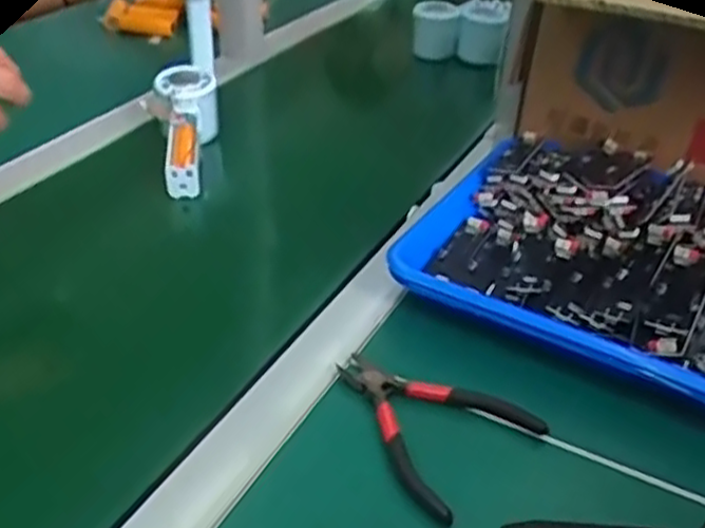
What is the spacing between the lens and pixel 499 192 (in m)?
0.61

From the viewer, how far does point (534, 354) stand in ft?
1.61

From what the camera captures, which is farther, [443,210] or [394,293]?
[443,210]

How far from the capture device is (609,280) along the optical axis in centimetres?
51.1

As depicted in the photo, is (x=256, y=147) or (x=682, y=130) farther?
(x=256, y=147)

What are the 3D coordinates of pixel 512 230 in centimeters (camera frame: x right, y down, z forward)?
(12.3, -2.6, 58.3)

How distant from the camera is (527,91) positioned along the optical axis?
0.68 m

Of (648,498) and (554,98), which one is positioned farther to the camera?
(554,98)

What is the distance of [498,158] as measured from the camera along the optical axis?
0.63 metres

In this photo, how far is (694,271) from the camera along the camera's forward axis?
510mm

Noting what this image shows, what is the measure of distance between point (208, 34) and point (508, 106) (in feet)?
1.11

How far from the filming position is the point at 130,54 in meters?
0.97

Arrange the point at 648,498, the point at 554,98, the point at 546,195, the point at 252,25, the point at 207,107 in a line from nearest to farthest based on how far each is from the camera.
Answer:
the point at 648,498 < the point at 546,195 < the point at 554,98 < the point at 207,107 < the point at 252,25

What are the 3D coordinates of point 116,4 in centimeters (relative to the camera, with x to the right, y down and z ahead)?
(-32.1, -35.2, 102.8)

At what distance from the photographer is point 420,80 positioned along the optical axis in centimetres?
105.4

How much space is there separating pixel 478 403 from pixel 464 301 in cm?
7.2

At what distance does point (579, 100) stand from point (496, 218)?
0.456 feet

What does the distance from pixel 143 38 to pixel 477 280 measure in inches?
25.39

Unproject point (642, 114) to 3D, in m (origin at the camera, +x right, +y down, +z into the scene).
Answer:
(0.248, -0.128, 0.647)

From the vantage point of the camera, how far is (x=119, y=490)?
0.80 meters

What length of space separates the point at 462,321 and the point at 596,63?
0.865 feet

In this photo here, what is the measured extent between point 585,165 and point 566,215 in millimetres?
53

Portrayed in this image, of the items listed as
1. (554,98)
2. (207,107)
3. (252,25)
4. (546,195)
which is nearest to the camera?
(546,195)
